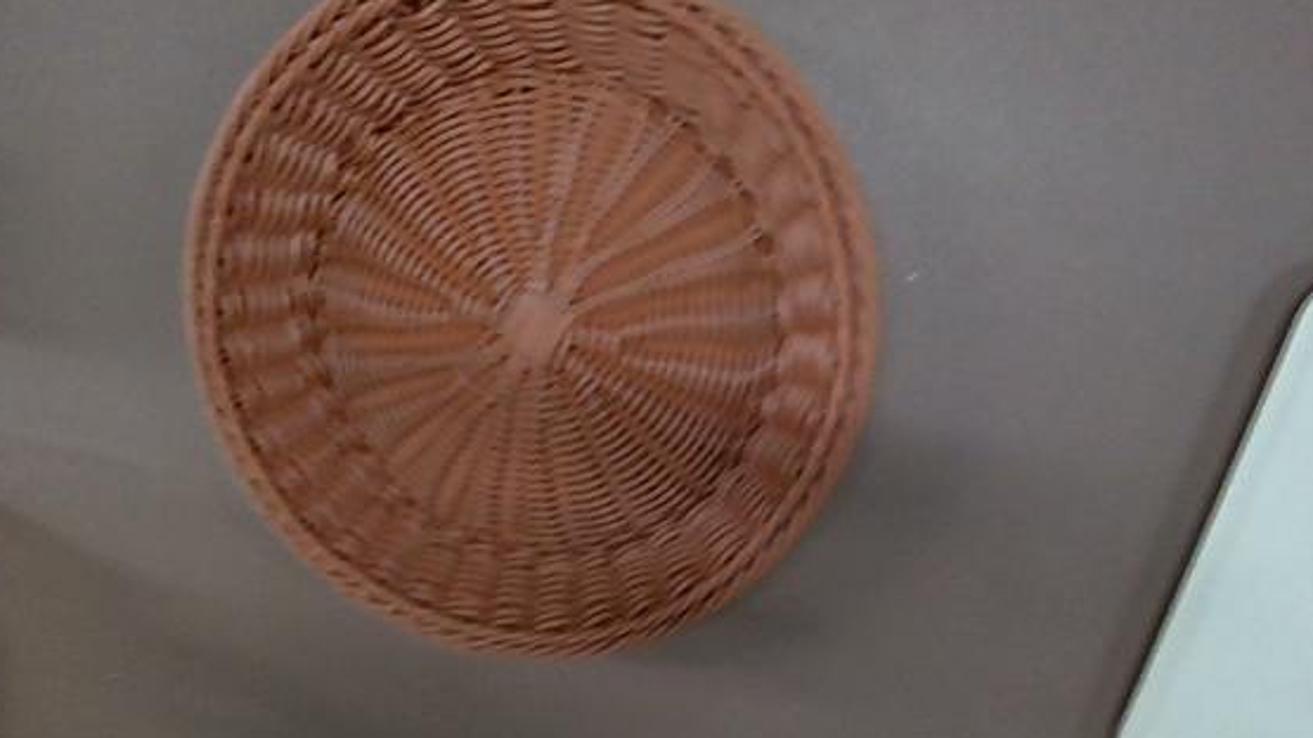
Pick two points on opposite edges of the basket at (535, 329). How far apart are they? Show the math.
Physical size: about 28.8 cm
Edges: (190, 298), (874, 298)
Size in the image = 874 - 190 = 684 px
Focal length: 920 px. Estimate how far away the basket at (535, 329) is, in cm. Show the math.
Depth = focal length * physical size / size in the image = 920 * 28.8 / 684 = 38.7 cm
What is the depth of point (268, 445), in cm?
41.8
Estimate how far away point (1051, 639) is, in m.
0.436
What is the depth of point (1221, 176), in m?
0.375
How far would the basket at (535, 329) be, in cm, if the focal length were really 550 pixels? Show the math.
Depth = focal length * physical size / size in the image = 550 * 28.8 / 684 = 23.2 cm
